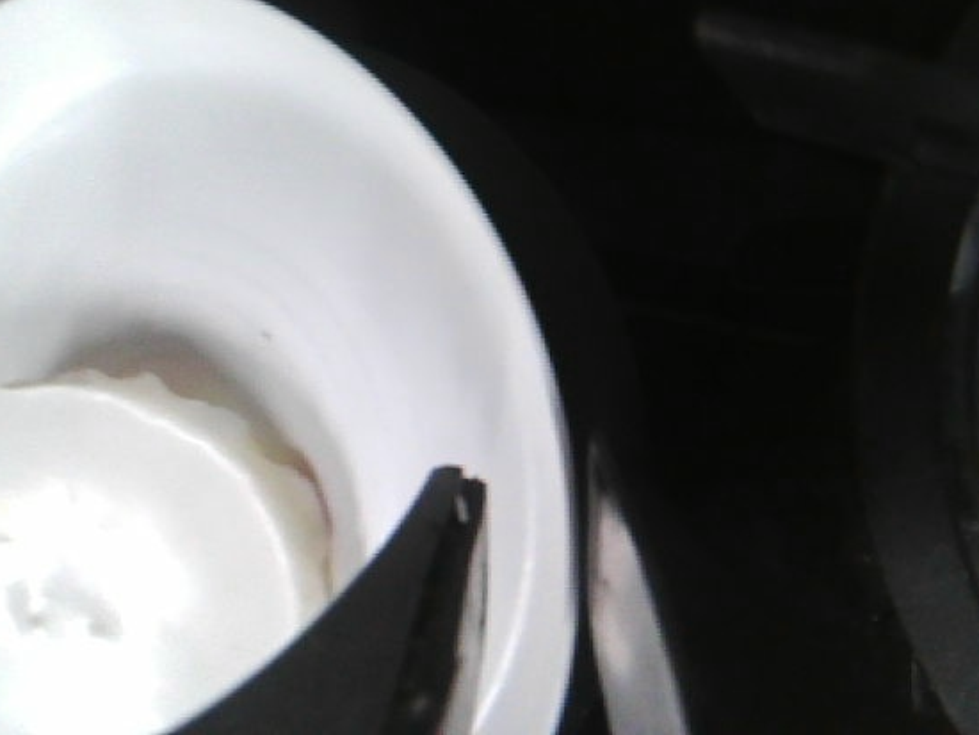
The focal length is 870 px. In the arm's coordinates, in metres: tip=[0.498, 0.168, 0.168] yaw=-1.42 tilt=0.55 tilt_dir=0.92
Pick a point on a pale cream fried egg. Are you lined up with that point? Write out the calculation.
Pale cream fried egg: pixel (114, 549)
Where the gripper would land: (620, 476)
Gap right in the image ≈ -0.101 m
Gap up in the image ≈ -0.017 m
Image right, in the arm's axes = (cos(yaw), sin(yaw)) = (cos(-1.42), sin(-1.42)) = (0.150, -0.989)
Image up, in the arm's axes = (-sin(yaw), cos(yaw)) = (0.989, 0.150)
Move = gap right * image right + gap up * image up = -0.101 * (0.150, -0.989) + (-0.017) * (0.989, 0.150) = (-0.032, 0.097) m
New position = tip + move = (0.498, 0.168) + (-0.032, 0.097) = (0.466, 0.265) m
Length of the move = sqrt((-0.032)^2 + 0.097^2) = 0.102 m
Lined up (within 0.02 m)? 0.102 >= 0.02, so no
